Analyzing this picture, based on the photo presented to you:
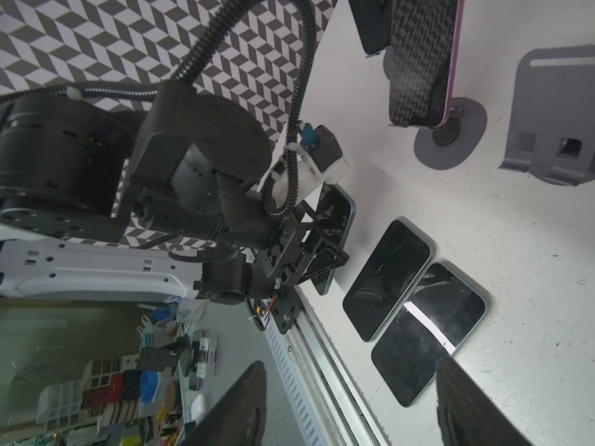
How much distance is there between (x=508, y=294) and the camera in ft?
0.64

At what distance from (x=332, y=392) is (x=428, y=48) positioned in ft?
1.31

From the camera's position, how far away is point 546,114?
152mm

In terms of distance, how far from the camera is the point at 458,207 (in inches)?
9.78

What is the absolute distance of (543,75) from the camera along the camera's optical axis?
0.14m

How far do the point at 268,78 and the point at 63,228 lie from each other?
558 mm

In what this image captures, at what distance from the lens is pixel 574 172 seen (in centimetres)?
15.2

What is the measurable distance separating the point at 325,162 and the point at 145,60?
49.0 cm

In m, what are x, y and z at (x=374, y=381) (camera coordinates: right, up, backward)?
(0.095, -0.185, -0.288)

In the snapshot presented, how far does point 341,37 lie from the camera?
0.51 metres

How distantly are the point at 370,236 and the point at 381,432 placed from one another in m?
0.22

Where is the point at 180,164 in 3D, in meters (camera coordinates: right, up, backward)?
(-0.071, 0.034, -0.173)

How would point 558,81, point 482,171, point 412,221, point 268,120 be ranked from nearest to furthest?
1. point 558,81
2. point 482,171
3. point 412,221
4. point 268,120

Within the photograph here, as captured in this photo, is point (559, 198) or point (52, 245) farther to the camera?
point (52, 245)

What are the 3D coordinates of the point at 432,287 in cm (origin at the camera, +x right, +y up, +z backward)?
(14.7, -6.7, -24.7)

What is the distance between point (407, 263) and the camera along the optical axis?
0.28 metres

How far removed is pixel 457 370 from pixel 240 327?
582mm

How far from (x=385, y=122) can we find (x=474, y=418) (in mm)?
372

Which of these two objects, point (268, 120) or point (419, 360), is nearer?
point (419, 360)

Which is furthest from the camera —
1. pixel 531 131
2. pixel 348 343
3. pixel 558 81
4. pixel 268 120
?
pixel 268 120

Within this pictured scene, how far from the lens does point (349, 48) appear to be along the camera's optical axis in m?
0.48

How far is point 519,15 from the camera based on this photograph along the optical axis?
0.792 feet
